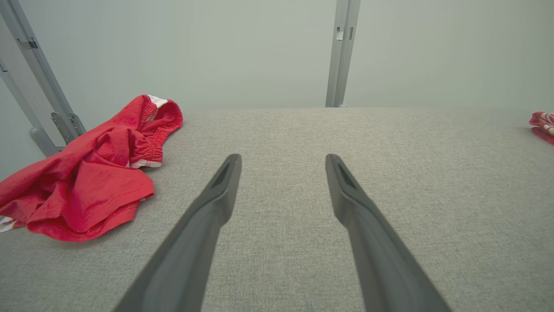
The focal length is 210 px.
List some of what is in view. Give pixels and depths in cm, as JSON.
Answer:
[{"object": "crumpled garment", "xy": [86, 182], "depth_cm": 21.4}]

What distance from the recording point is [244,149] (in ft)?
1.004

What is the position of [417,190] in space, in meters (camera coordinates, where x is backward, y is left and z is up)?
(-0.240, -0.158, -0.042)

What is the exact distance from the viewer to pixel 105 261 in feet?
0.590

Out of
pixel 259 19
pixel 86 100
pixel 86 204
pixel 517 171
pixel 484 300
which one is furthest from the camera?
pixel 86 100

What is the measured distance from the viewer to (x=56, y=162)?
0.204 meters

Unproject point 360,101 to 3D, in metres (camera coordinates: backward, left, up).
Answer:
(-0.759, -0.296, 0.181)

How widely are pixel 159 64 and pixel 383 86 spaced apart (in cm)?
72.4

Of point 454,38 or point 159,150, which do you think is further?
point 454,38

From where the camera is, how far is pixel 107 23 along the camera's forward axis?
1.798ft

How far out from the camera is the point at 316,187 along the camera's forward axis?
0.245 m

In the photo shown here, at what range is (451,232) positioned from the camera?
198 mm

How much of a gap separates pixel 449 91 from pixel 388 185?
732 millimetres

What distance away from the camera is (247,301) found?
0.522ft

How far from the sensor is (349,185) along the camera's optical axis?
89mm

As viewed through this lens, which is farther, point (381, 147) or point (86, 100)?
point (86, 100)

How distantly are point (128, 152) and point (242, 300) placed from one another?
203 mm

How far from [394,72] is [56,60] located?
1.043 meters
